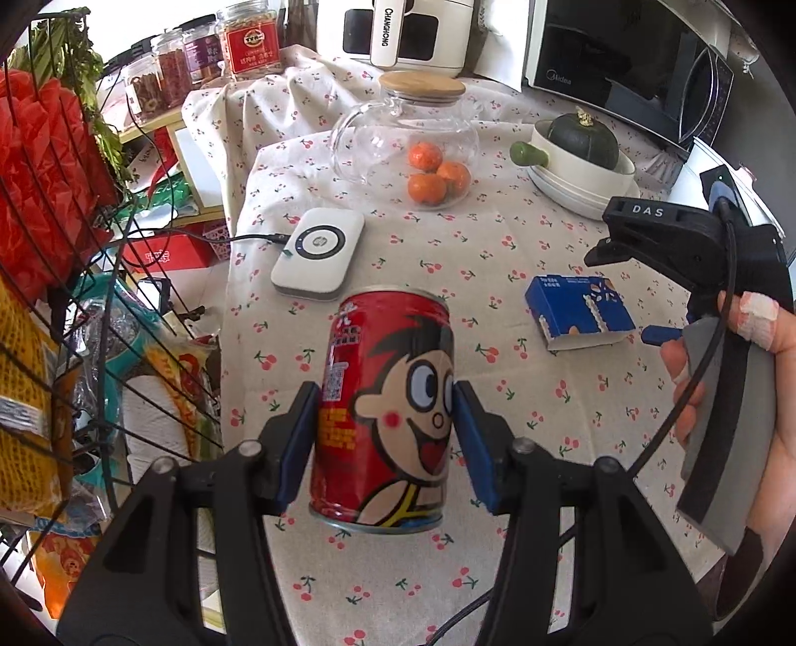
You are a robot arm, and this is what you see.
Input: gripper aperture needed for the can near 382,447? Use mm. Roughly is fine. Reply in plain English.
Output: It's about 45 mm across.
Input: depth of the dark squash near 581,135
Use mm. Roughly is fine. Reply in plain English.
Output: Roughly 266 mm from the viewpoint.
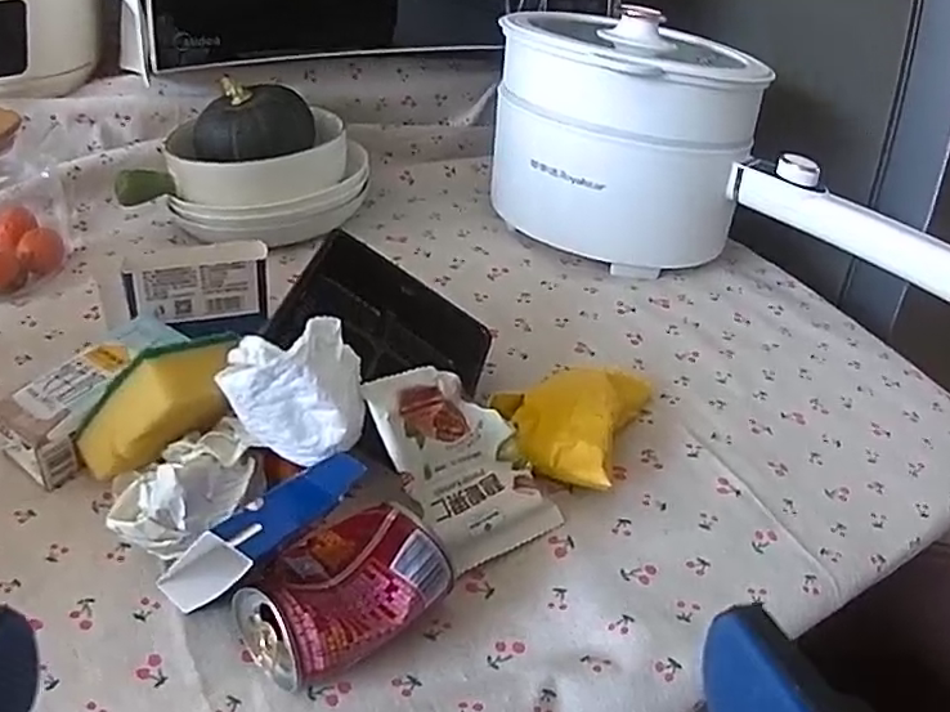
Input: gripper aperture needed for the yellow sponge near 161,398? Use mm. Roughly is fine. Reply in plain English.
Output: It's about 41 mm across.
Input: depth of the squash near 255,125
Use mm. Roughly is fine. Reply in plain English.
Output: Roughly 596 mm from the viewpoint.
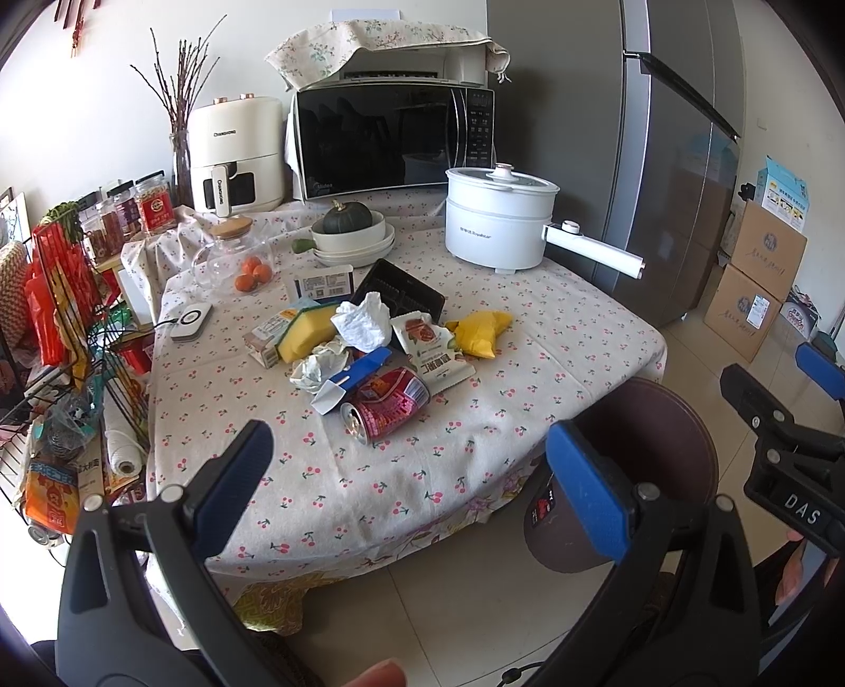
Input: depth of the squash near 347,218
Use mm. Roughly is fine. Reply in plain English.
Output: Roughly 595 mm from the viewpoint.
